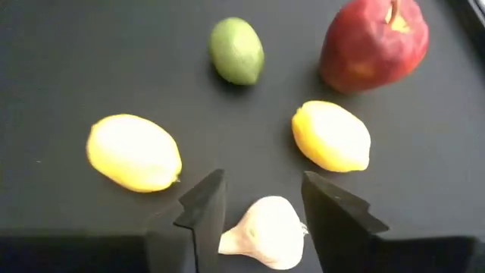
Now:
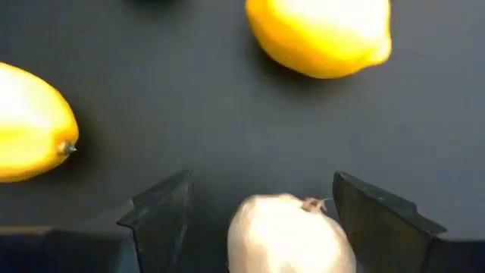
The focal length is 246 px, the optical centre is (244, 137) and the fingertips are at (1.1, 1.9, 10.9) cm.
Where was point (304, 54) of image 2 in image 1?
[321, 155]
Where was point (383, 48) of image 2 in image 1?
[365, 163]
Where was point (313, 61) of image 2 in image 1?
[325, 160]
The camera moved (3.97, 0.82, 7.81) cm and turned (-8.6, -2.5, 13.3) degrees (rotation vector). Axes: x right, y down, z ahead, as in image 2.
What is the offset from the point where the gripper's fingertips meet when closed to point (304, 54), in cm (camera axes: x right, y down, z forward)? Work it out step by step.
Match in image 1: (321, 155)
Lens distortion: small
With the camera's turn undone = (321, 155) rotated by (8.6, 2.5, -13.3) degrees = (331, 98)
Parallax in y = 98 - 54 = 44 px
Pixels from centre = 98 - 137 = -39 px
Depth = (focal length × move down - pixels from centre × move ahead) / parallax = (246 × 0.82 - (-39) × 7.81) / 44 = (201.72 - (-304.59)) / 44 = 506.31 / 44 = 11.5 cm
Right of the camera = (x - centre x) × depth / focal length = (304 - 244) × 11.5 / 246 = 2.8 cm
Down from the camera = (y - centre y) × depth / focal length = (54 - 137) × 11.5 / 246 = -3.9 cm
Offset = (right, down, depth) - fingertips = (2.8, -3.9, 11.5) - (1.1, 1.9, 10.9) = (1.7, -5.8, 0.6) cm
If I closed now, would that point be between the fingertips? no
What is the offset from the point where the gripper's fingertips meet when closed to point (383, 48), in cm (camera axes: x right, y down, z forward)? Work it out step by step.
Match in image 1: (365, 163)
Lens distortion: small
With the camera's turn undone = (365, 163) rotated by (8.6, 2.5, -13.3) degrees = (378, 96)
Parallax in y = 96 - 48 = 48 px
Pixels from centre = 96 - 137 = -41 px
Depth = (focal length × move down - pixels from centre × move ahead) / parallax = (246 × 0.82 - (-41) × 7.81) / 48 = (201.72 - (-320.21)) / 48 = 521.93 / 48 = 10.9 cm
Right of the camera ≈ 6.3 cm
Down from the camera ≈ -4.0 cm
Offset = (right, down, depth) - fingertips = (6.3, -4.0, 10.9) - (1.1, 1.9, 10.9) = (5.2, -5.9, 0.0) cm
If I closed now, would that point be between the fingertips? no
